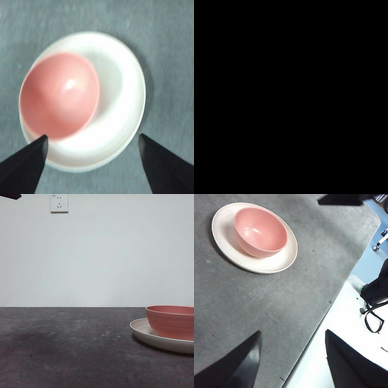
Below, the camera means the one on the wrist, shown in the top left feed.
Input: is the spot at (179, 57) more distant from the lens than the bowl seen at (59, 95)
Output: no
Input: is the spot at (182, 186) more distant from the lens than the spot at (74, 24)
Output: no
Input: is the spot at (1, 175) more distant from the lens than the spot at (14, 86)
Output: no
